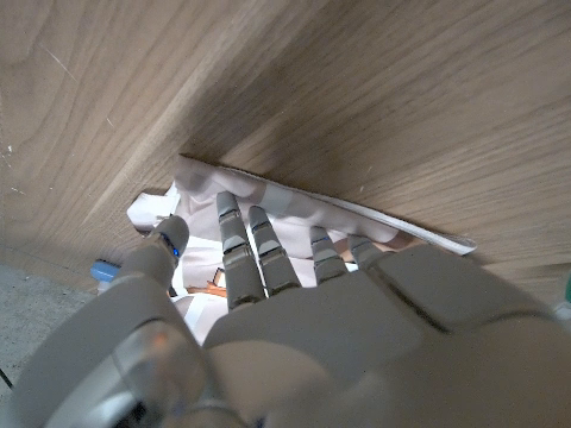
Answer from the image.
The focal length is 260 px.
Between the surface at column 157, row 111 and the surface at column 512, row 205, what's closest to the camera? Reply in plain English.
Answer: It looks like the surface at column 157, row 111 is nearer.
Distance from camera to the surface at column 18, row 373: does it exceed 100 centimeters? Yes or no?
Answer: No
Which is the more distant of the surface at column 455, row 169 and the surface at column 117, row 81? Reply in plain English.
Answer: That's the surface at column 455, row 169.
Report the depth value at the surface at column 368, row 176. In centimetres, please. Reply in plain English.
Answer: Around 17 centimeters.
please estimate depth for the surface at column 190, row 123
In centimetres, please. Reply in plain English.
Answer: 15 centimeters or so.
